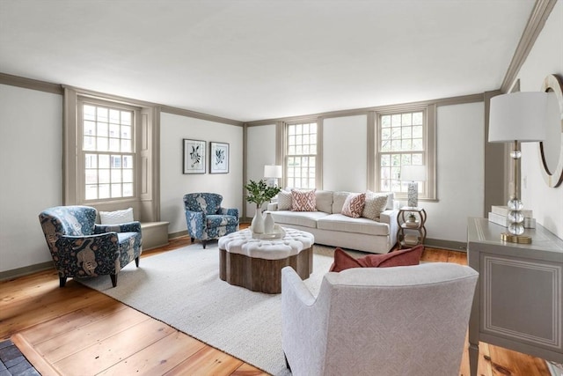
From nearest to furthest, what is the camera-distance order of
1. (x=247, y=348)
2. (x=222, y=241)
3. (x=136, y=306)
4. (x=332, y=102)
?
(x=247, y=348)
(x=136, y=306)
(x=222, y=241)
(x=332, y=102)

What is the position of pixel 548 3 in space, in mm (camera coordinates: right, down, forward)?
(1793, -1235, 1940)

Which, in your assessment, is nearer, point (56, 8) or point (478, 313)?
point (478, 313)

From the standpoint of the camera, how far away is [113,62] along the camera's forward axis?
315 cm

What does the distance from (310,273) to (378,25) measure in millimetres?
2681

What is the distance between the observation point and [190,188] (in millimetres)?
5832

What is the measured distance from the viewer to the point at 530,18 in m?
2.25

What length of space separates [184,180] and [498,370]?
5.24 meters

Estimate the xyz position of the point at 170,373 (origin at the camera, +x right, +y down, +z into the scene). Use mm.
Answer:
(-713, 1189, 1852)

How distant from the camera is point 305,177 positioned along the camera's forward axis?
21.1 ft

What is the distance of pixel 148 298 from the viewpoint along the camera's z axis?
2.93 meters

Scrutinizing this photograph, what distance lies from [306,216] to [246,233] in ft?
5.65

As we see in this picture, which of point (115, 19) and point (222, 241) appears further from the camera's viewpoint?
point (222, 241)

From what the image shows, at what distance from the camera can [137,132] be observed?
5199 millimetres

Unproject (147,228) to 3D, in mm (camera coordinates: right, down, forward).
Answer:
(-2209, 666, 4758)

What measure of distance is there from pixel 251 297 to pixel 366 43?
271 centimetres

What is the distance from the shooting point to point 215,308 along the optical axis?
8.88 feet

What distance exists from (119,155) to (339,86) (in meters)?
3.79

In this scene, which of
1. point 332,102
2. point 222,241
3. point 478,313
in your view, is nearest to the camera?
point 478,313

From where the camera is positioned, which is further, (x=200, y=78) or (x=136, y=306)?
(x=200, y=78)

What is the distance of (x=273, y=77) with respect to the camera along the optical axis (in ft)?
12.0

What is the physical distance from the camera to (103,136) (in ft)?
15.4

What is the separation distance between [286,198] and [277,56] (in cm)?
313
